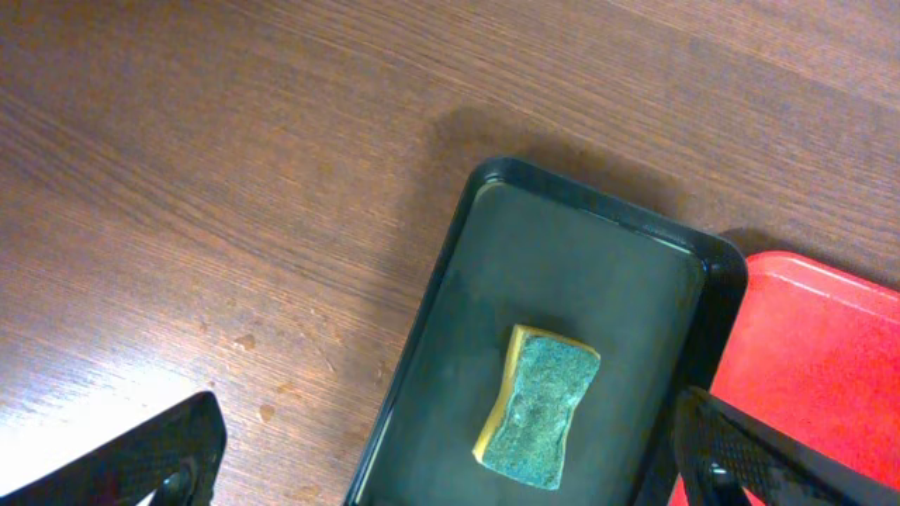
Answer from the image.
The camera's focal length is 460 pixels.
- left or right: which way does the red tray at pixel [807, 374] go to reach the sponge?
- left
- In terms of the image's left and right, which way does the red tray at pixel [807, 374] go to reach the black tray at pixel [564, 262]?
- left
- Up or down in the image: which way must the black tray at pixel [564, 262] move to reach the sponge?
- down
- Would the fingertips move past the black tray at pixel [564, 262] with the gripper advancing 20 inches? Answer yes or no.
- yes
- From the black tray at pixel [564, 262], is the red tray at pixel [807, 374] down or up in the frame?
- down
